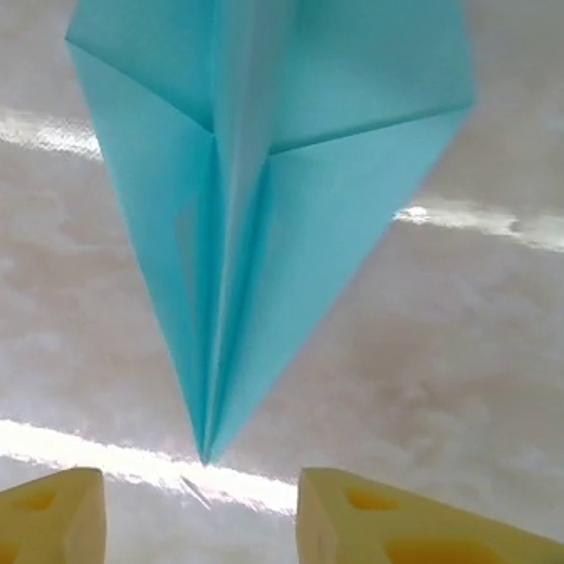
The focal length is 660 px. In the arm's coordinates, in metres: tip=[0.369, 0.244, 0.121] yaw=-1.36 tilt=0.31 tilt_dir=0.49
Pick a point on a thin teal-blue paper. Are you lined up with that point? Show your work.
Thin teal-blue paper: pixel (267, 36)
Going straight down, the gripper lands at: (230, 319)
Offset right in the picture ≈ 0.010 m
Offset up in the picture ≈ 0.080 m
Picture right, in the arm's axes = (cos(yaw), sin(yaw)) = (cos(-1.36), sin(-1.36)) = (0.209, -0.978)
Picture up, in the arm's axes = (-sin(yaw), cos(yaw)) = (0.978, 0.209)
Move = offset right × picture right + offset up × picture up = 0.010 × (0.209, -0.978) + 0.080 × (0.978, 0.209) = (0.080, 0.007) m
New position = tip + move = (0.369, 0.244) + (0.080, 0.007) = (0.449, 0.251) m
Length of the move = √(0.080² + 0.007²) = 0.080 m
Lined up (within 0.02 m)? 0.080 ≥ 0.02, so no
